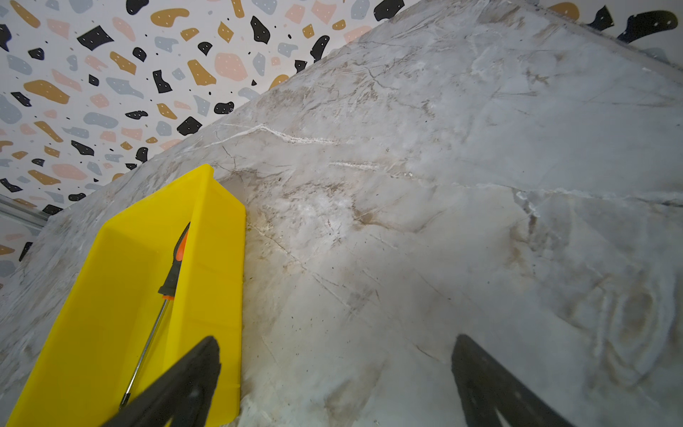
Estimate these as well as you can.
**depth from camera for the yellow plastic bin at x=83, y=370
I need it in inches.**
~9.5 inches.

